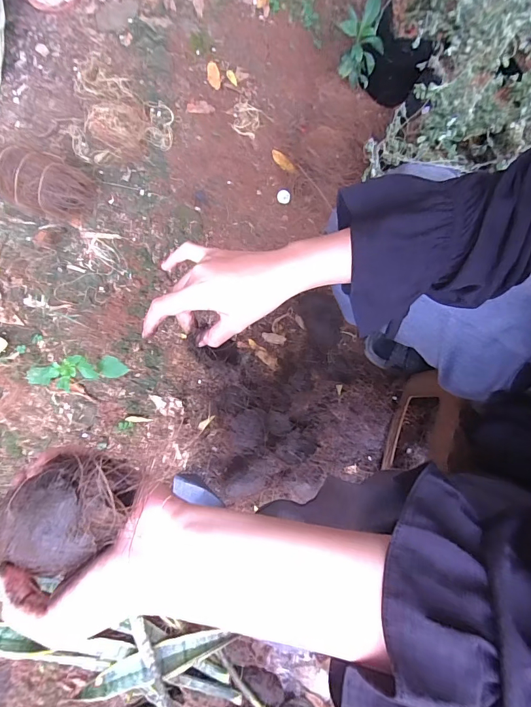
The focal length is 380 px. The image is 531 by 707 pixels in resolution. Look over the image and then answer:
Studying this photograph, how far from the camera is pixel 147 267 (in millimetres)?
657

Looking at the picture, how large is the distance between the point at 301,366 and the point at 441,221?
0.432 meters

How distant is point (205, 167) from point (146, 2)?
33.5cm

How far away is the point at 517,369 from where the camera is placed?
425mm

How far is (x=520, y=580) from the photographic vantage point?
0.714ft

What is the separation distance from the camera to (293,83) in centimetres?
78.4

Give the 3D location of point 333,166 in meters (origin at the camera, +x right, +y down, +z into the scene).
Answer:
(0.130, -0.363, 0.735)

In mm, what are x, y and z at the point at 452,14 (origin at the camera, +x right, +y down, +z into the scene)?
(320, -582, 646)

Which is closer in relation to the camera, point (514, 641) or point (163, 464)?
point (514, 641)

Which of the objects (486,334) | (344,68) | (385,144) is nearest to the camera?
(486,334)

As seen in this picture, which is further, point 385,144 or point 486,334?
point 385,144

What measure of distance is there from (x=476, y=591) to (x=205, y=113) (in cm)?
78.6

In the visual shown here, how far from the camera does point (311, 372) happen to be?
0.733 meters

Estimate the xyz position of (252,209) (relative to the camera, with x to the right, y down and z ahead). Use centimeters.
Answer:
(-2.7, -29.0, 75.6)

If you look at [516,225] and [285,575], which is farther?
[516,225]

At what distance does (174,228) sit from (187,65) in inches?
12.44

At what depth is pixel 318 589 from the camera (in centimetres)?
20.8

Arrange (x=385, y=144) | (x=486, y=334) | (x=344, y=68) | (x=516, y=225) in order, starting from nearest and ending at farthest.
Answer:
(x=516, y=225)
(x=486, y=334)
(x=385, y=144)
(x=344, y=68)

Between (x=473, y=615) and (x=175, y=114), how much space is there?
78.2 centimetres

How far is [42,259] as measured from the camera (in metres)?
0.597

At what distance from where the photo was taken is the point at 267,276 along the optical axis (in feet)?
1.066

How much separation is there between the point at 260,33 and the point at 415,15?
0.953 feet

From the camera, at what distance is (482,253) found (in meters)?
0.323
